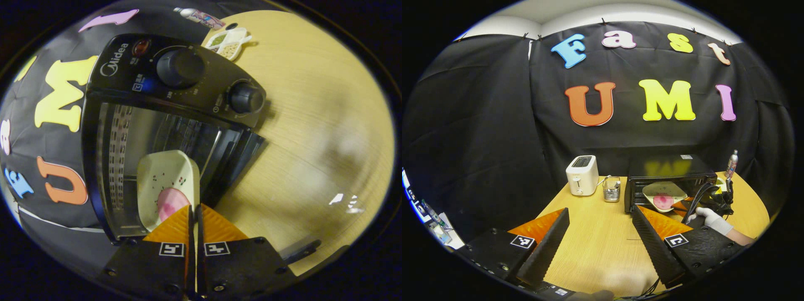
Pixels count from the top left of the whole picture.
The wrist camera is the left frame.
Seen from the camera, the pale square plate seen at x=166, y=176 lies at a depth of 175 mm.
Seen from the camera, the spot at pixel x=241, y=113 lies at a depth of 141 mm.
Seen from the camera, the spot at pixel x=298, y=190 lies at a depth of 121 mm.
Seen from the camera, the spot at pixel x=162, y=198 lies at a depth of 176 mm.
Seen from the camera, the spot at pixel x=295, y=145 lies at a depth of 134 mm.
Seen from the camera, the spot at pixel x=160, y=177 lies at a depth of 182 mm.
